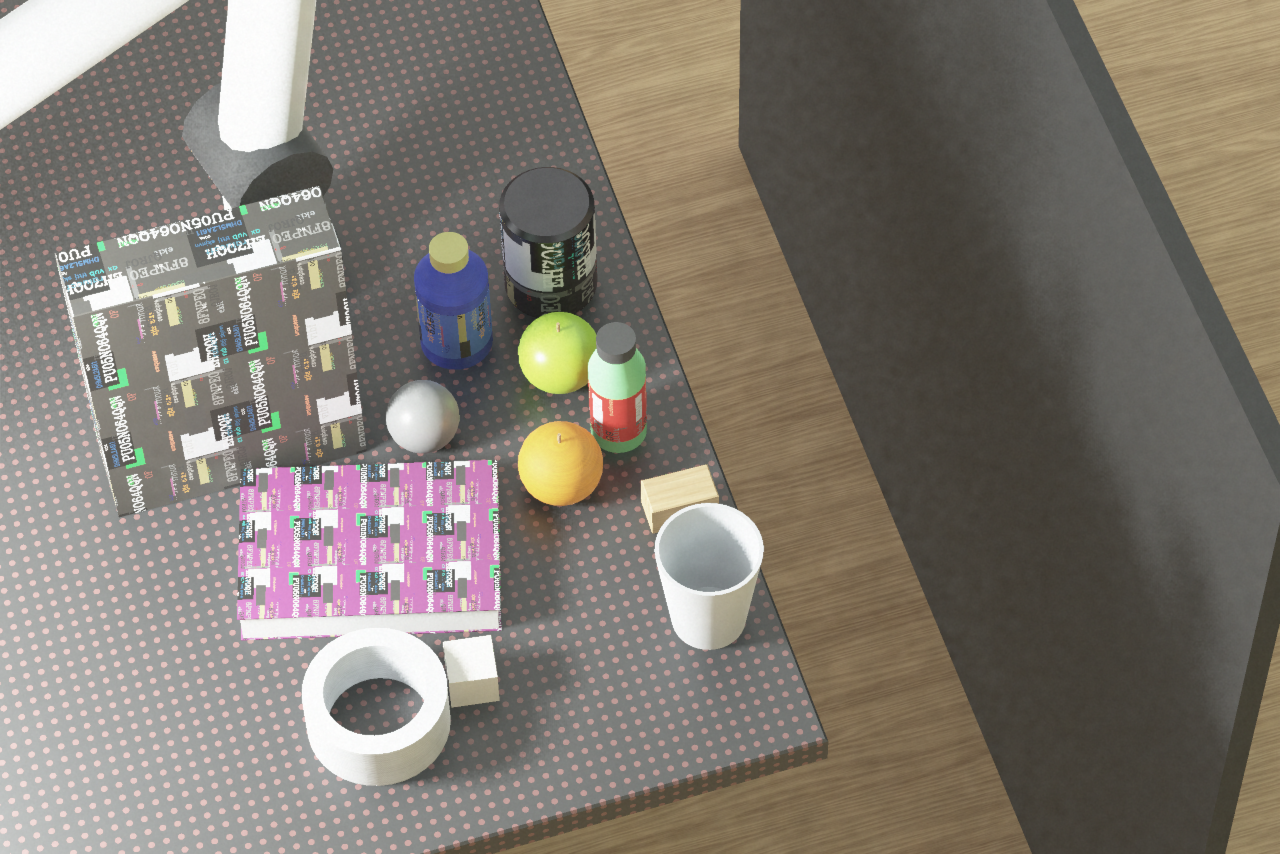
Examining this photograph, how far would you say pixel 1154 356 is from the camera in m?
3.051

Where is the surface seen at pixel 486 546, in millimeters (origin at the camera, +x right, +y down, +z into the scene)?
(-116, 90, 2998)

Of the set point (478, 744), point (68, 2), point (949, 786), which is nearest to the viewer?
point (68, 2)

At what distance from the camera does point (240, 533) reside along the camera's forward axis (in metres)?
3.007

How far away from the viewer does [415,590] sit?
2.977m

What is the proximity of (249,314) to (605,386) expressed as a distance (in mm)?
288

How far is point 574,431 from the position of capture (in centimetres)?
302.3

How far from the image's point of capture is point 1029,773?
12.525 feet

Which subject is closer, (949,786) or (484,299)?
(484,299)

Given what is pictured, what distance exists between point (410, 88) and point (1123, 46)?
1.391 meters

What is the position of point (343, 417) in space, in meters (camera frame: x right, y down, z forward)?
(-0.226, -0.007, 3.035)

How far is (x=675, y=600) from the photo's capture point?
9.595 ft

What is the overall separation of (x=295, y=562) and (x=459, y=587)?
0.126 metres

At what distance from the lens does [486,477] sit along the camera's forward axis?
9.947 feet

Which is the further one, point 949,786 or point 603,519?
point 949,786

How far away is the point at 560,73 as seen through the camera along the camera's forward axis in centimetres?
328.8

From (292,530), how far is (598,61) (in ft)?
5.053
